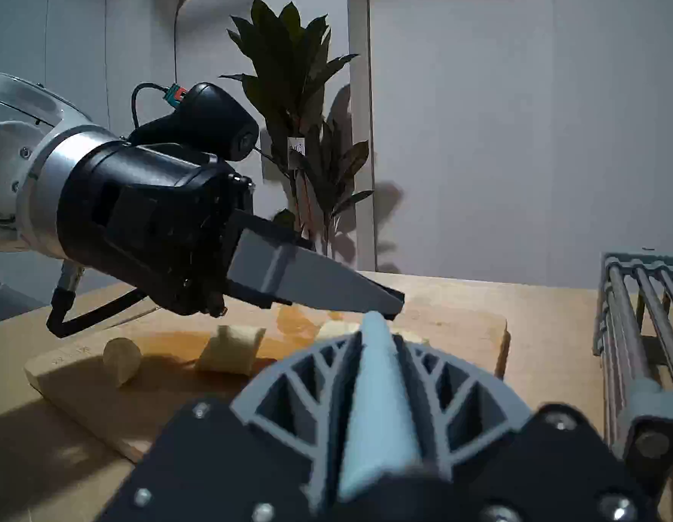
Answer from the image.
1. I'd like the distance from the camera to the light rectangular wooden cutting board at (74, 383).
273 millimeters
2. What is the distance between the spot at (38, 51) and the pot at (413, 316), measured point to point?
not in the image
3. Let me know the depth of the spot at (192, 57).
2107 millimeters
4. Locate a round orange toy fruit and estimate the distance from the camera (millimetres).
not in view
5. how far away is the spot at (438, 158) from the spot at (588, 155)
611 millimeters
